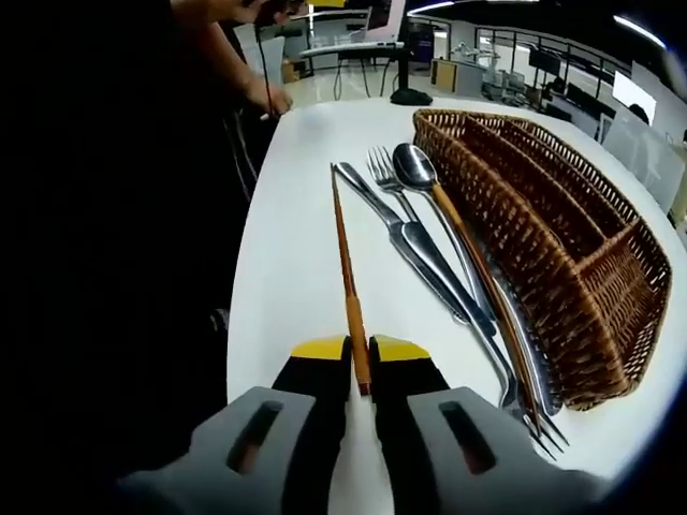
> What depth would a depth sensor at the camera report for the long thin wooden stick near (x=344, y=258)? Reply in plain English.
Measured from the camera, the long thin wooden stick near (x=344, y=258) is 160 millimeters away.
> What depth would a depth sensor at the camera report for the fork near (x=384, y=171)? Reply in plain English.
Measured from the camera, the fork near (x=384, y=171) is 241 millimeters away.
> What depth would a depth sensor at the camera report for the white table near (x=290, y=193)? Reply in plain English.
Measured from the camera, the white table near (x=290, y=193) is 225 millimeters away.
